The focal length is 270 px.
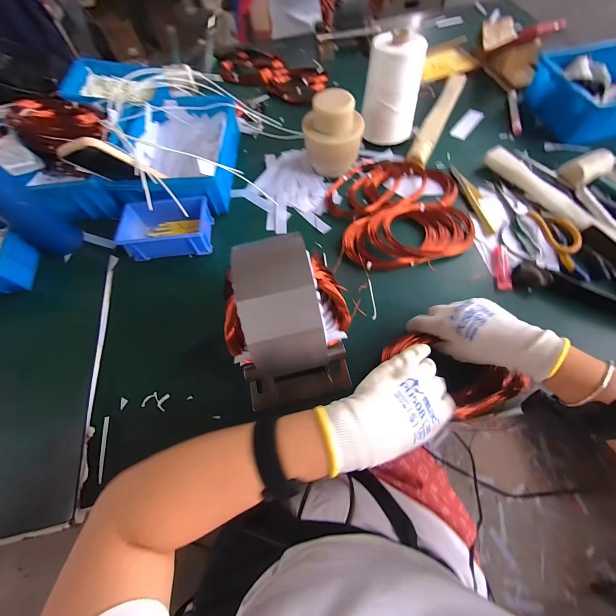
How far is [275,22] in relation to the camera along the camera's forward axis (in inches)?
39.83

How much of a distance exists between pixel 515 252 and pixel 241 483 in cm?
53.2

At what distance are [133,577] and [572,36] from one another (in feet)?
7.663

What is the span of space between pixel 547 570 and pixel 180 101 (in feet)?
5.614

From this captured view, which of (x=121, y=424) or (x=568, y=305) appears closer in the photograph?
(x=121, y=424)

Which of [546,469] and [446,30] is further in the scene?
[546,469]

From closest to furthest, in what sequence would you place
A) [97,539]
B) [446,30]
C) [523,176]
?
[97,539] < [523,176] < [446,30]

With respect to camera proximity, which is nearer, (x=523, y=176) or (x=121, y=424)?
(x=121, y=424)

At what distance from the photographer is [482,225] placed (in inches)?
19.60

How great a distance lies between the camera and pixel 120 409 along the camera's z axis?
0.385 metres

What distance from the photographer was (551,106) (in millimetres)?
589

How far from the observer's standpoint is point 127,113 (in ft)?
1.922

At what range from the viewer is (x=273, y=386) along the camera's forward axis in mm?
363

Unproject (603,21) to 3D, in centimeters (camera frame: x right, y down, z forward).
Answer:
(129.8, -125.5, 119.9)

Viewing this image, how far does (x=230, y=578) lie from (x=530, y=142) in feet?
3.190

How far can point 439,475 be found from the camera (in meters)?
0.463

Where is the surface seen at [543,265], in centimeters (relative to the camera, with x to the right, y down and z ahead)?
(37.4, -6.8, 43.5)

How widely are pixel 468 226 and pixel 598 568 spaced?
1254 millimetres

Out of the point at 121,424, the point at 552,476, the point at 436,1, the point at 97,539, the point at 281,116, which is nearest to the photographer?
the point at 97,539

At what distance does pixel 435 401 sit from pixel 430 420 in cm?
2.3

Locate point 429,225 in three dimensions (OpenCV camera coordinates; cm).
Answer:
(22.0, -14.9, 49.5)

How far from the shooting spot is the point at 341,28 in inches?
31.46

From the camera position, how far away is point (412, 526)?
37.0 centimetres
